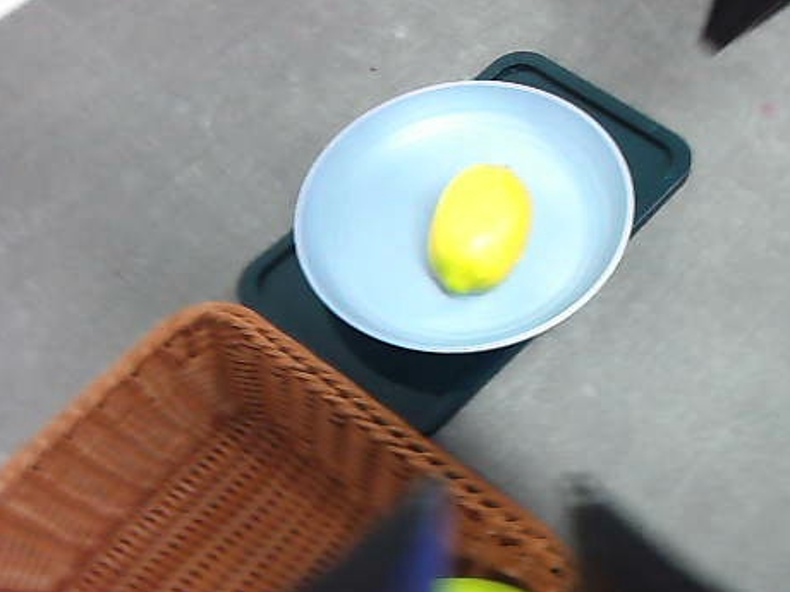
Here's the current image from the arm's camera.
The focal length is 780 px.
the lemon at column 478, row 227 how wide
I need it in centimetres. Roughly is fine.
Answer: Just about 5 centimetres.
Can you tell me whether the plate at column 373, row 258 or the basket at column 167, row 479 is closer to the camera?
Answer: The basket sits closer.
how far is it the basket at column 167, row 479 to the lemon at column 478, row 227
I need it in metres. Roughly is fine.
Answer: Close to 0.21 metres.
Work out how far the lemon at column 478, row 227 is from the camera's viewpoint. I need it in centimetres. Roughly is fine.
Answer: Close to 43 centimetres.
